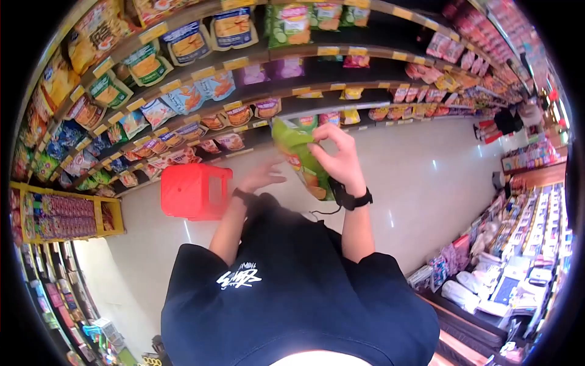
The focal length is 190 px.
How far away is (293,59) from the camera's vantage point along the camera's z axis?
0.679 metres

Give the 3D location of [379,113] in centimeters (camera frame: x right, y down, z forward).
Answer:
(67.5, -58.6, 131.8)

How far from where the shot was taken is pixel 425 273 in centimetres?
119.7

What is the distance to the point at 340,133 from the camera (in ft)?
0.992

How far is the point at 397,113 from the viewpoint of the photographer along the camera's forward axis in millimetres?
1359

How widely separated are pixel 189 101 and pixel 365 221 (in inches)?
31.60

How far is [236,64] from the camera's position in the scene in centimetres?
51.0

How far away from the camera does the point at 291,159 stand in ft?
1.312

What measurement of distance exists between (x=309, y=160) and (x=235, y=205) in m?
0.220

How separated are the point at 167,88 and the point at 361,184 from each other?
0.676 meters

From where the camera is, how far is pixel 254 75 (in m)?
0.697

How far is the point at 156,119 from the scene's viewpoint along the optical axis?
63.6 cm

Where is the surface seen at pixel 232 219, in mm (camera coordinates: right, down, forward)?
(-150, 79, 430)

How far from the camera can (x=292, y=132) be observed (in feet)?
1.192

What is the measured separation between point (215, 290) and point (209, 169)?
0.898 meters

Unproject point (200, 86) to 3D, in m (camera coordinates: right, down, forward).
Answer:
(-0.389, -0.410, 0.617)

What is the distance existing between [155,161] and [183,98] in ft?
2.001
